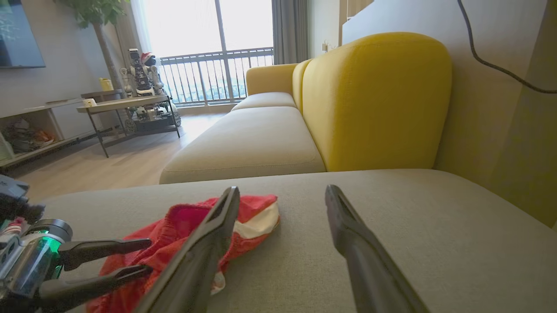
Tell me which of point (x=216, y=246) and point (x=85, y=64) is more distant from the lens.
point (x=85, y=64)

Tell me which of point (x=494, y=76) and point (x=193, y=276) is more distant from the lens.
point (x=494, y=76)

Tell me which of point (x=128, y=77) and point (x=516, y=84) is more distant from the lens.
point (x=128, y=77)

Compute the depth of point (x=81, y=149) in camera coordinates. Measure in inches. Digits only.
92.6

